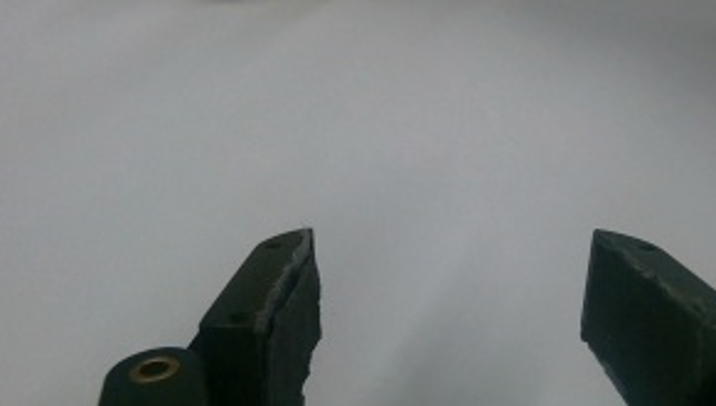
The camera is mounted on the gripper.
(1) Say which is more distant from the camera: pixel [6, 25] or pixel [532, 274]. Answer in a sentence.
Solution: Between pixel [6, 25] and pixel [532, 274], the object deeper in the scene is pixel [6, 25].
(2) Say which is more distant from the camera: pixel [134, 67] or pixel [306, 215]. Answer in a sentence.
Solution: Between pixel [134, 67] and pixel [306, 215], the object deeper in the scene is pixel [134, 67].
(3) Say which is more distant from the camera: pixel [202, 131] or pixel [190, 289]. Answer in a sentence.
Solution: Between pixel [202, 131] and pixel [190, 289], the object deeper in the scene is pixel [202, 131].
(4) what depth is pixel [57, 171] at
In centimetres, please. A rough figure will do. Answer in a sentence.
Solution: Seen from the camera, pixel [57, 171] lies at a depth of 22 centimetres.
(5) I need the actual distance from pixel [57, 171] to pixel [532, 274], not the on-screen one. In centimetres, please. A rough figure will do. Answer in a sentence.
Solution: Going straight from pixel [57, 171] to pixel [532, 274] covers 19 centimetres.
